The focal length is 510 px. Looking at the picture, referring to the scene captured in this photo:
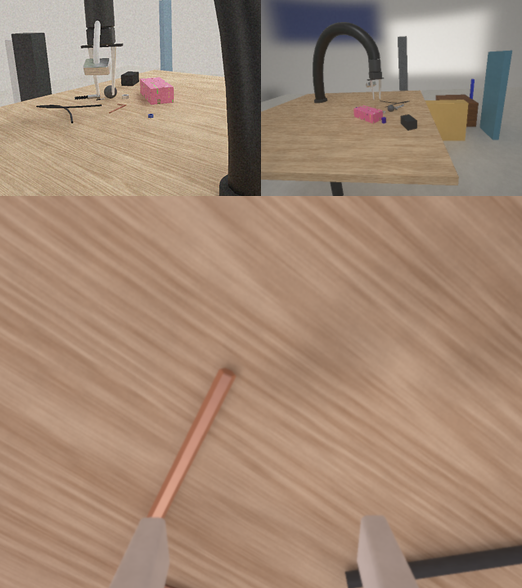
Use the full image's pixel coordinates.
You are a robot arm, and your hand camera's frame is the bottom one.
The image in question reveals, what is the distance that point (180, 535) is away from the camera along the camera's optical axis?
14.8cm

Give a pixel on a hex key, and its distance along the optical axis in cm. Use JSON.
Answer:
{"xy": [183, 468], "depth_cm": 13.4}

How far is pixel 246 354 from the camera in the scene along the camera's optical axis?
124mm

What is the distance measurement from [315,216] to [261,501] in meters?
0.077

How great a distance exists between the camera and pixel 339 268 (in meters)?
0.115

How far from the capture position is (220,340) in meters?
0.123

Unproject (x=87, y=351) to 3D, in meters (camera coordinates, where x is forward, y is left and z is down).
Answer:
(0.124, 0.042, -0.010)

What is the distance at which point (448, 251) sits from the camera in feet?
0.372

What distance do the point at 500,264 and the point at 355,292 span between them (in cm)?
3.3

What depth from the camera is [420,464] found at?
0.138 m

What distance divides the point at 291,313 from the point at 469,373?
1.86 inches

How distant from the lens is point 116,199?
10.9 centimetres

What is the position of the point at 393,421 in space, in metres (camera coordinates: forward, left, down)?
(0.132, -0.034, 0.008)

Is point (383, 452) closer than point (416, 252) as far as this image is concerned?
No

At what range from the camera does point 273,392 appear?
0.129 metres

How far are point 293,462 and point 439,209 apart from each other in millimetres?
72
